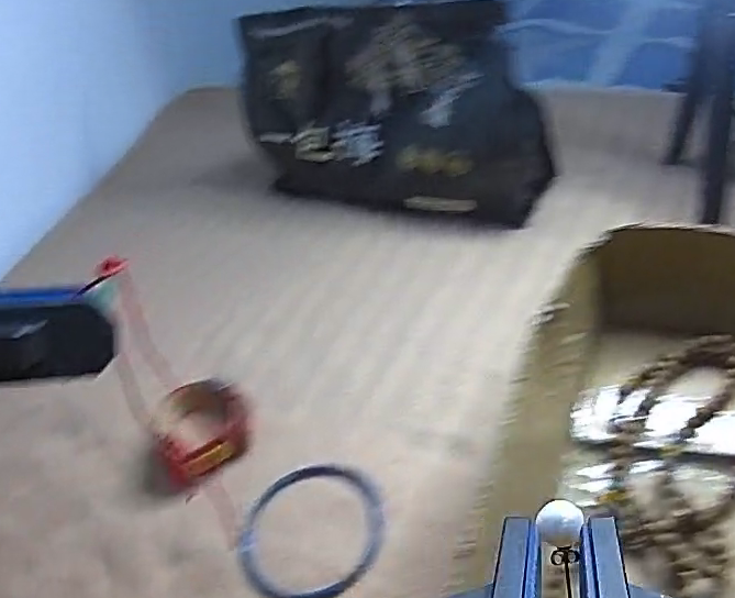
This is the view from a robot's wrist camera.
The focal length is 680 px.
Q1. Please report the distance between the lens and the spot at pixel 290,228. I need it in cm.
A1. 51.1 cm

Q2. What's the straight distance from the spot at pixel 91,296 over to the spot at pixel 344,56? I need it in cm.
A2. 34.0 cm

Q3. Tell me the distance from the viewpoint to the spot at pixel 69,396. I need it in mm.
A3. 439 mm

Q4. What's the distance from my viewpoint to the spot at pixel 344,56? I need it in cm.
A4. 45.0 cm

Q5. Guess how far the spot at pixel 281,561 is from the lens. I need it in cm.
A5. 29.6 cm

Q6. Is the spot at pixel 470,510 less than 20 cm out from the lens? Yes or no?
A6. no

